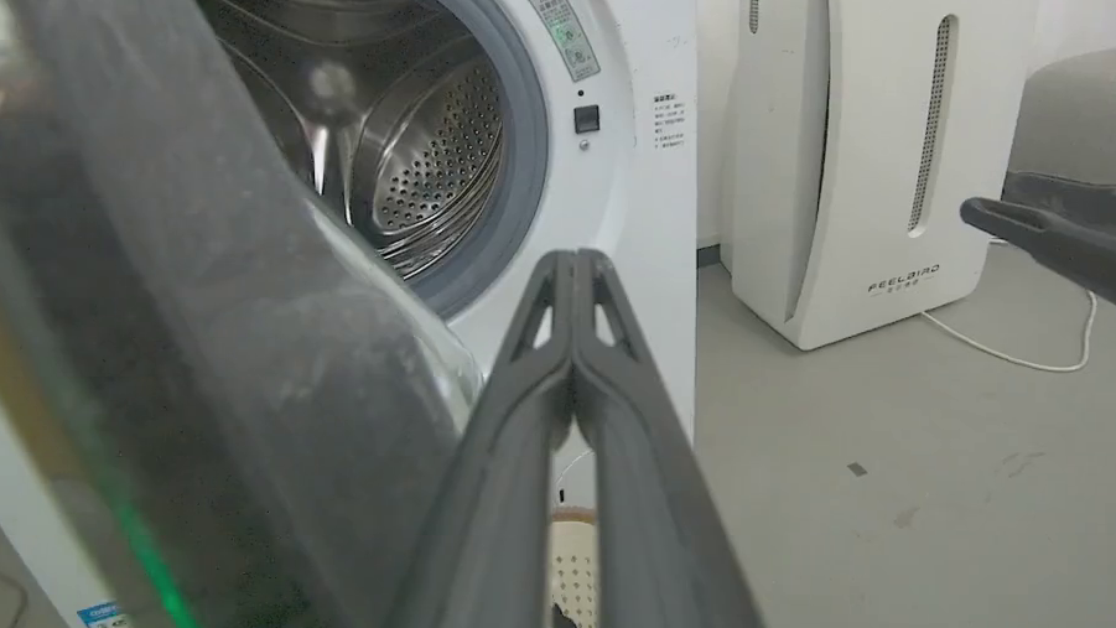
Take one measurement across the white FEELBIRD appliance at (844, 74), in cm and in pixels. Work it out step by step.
True size ≈ 40.8 cm
Edge pixels: (737, 68), (1021, 86)
Apparent size = sqrt((1021 - 737)^2 + (86 - 68)^2) = 285 px
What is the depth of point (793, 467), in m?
0.76
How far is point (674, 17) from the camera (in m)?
0.48
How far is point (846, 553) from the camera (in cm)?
64.8
